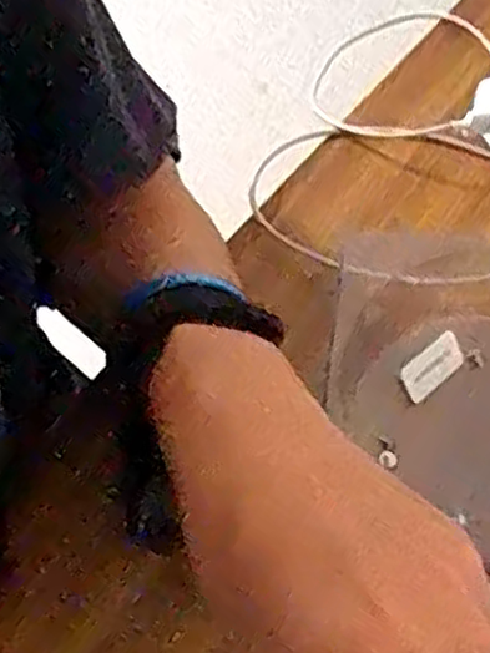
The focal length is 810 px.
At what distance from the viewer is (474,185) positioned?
1.550 feet

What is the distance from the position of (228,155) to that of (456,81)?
0.17 m

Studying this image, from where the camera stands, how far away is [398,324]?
42.9cm

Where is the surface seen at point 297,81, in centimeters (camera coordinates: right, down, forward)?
(3.9, -15.8, 58.6)

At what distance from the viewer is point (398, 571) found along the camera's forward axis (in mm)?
213

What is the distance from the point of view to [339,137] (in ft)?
1.65

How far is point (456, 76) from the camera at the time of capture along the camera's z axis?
0.55 meters

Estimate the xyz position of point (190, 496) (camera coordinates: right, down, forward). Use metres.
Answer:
(-0.017, 0.054, 0.257)

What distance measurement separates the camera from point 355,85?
22.86 inches

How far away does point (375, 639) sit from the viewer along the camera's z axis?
199 millimetres

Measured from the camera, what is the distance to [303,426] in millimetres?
267

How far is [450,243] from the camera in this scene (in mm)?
391

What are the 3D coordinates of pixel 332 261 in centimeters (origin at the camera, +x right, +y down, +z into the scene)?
(4.6, -3.2, 42.6)
